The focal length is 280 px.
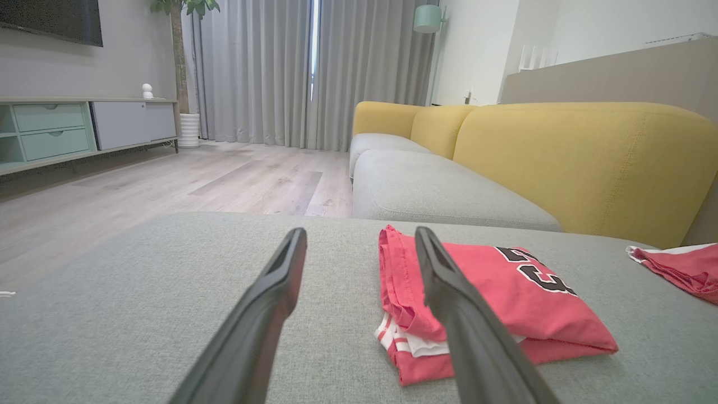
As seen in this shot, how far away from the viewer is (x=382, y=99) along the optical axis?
352.0 cm

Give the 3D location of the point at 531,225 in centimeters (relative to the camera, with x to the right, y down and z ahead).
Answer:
(45.6, 3.0, 71.5)

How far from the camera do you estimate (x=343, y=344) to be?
23.3 cm

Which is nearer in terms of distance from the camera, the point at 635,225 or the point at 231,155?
the point at 635,225

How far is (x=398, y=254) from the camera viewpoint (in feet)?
0.939

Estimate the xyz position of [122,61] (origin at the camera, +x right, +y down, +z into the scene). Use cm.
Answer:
(-203.4, -130.9, 223.9)

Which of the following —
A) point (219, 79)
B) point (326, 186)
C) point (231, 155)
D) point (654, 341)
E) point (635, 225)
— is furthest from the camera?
point (219, 79)

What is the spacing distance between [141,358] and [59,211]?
1.655 m

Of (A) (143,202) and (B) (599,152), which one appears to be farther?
(A) (143,202)

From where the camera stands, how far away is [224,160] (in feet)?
8.435

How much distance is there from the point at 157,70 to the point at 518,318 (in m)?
3.634

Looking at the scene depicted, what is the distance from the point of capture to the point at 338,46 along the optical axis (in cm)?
331.7

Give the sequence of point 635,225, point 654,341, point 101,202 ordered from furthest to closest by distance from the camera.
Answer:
point 101,202 → point 635,225 → point 654,341

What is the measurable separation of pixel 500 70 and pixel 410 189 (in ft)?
4.967

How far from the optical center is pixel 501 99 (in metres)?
1.751

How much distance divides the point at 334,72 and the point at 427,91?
120.0 cm

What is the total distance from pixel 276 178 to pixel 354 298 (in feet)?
6.494

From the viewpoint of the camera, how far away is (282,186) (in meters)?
1.936

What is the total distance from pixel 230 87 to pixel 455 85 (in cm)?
273.2

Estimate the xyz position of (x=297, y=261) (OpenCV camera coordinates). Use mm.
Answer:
(-20, 15, 88)

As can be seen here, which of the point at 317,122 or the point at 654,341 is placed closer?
the point at 654,341

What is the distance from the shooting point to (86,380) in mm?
184

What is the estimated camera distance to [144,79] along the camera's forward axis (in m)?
2.531
